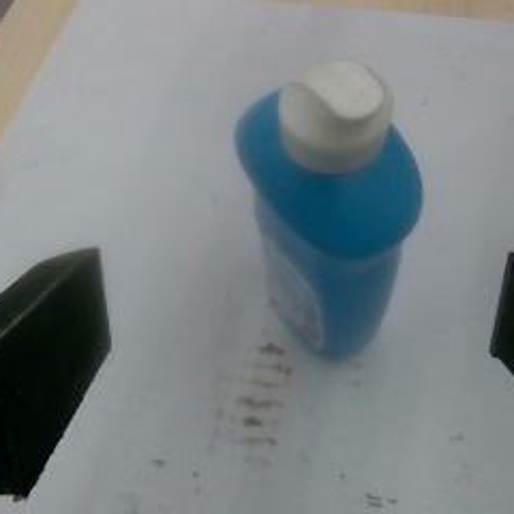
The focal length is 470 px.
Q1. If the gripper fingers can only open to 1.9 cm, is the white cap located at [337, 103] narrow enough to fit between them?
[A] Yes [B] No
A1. [B]

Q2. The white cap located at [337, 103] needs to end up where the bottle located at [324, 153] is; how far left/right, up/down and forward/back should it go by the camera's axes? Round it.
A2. 0 cm left, 1 cm down, 1 cm forward

